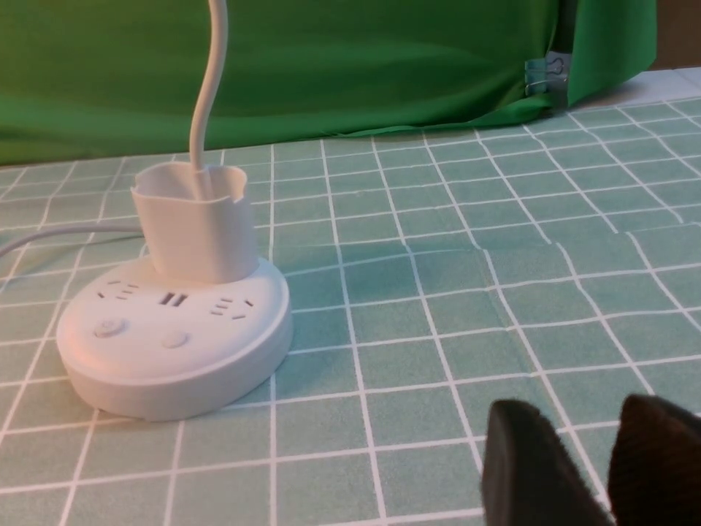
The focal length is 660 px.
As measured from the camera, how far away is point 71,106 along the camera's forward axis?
61.3cm

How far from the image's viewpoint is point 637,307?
0.398 m

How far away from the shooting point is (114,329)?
0.354 metres

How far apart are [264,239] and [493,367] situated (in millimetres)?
203

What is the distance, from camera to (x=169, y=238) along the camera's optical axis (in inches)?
15.03

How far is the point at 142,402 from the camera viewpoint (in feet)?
1.094

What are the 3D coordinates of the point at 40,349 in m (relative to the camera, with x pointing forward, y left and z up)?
(0.395, 0.187, -0.052)

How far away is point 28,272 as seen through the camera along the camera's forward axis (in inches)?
18.44

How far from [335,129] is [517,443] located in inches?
22.05

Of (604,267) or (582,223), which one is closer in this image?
(604,267)

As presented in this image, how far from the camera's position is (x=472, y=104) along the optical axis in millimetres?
629

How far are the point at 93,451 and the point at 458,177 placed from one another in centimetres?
35.6

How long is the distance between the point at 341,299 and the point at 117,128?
327mm

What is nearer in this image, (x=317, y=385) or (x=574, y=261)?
(x=317, y=385)

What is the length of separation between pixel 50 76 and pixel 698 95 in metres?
0.615

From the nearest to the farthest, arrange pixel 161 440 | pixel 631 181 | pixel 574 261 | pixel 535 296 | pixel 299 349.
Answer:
1. pixel 161 440
2. pixel 299 349
3. pixel 535 296
4. pixel 574 261
5. pixel 631 181

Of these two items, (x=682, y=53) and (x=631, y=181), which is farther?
(x=682, y=53)

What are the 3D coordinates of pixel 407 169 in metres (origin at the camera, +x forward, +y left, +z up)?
(0.571, -0.049, 0.080)

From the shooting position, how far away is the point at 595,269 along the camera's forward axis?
43.1cm

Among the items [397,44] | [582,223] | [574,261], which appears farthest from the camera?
[397,44]

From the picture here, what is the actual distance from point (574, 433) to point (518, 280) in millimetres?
127

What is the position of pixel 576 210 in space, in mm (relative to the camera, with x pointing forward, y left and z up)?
(495, -166, 39)

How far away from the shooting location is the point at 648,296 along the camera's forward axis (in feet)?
1.329
